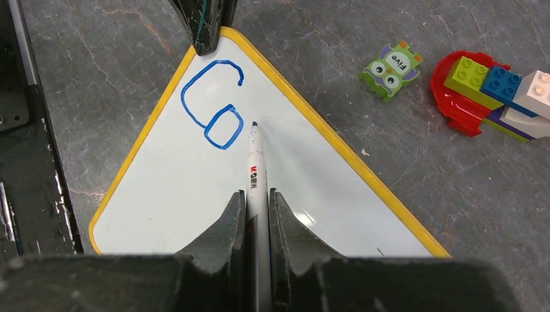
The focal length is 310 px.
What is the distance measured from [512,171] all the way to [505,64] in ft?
0.46

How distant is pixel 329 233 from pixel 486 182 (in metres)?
0.29

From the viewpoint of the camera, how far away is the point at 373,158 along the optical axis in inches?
15.15

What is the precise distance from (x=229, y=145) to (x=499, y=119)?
0.35 meters

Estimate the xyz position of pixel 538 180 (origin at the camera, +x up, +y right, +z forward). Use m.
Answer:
(-0.030, 0.320, 0.389)

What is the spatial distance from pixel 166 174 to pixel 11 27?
0.34 m

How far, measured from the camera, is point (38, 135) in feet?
1.21

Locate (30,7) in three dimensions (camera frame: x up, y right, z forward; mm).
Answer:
(198, -326, 407)

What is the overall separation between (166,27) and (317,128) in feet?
1.05

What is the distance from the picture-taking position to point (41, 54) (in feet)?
1.29

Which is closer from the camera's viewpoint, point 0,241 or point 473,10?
point 0,241

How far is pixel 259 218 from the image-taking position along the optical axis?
0.12m

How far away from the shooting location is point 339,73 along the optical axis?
406mm

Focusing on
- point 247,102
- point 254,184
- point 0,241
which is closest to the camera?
point 254,184

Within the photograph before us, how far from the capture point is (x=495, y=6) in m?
0.44

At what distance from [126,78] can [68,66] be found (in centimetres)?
7.8

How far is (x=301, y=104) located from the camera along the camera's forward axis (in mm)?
182

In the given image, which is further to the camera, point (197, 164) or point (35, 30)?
point (35, 30)

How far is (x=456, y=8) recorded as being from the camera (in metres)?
0.43

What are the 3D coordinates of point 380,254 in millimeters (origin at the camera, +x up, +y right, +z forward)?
(-57, 61, 182)

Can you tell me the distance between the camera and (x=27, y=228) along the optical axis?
348mm

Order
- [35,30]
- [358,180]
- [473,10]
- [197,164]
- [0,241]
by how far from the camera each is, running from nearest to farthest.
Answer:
[358,180] < [197,164] < [0,241] < [35,30] < [473,10]
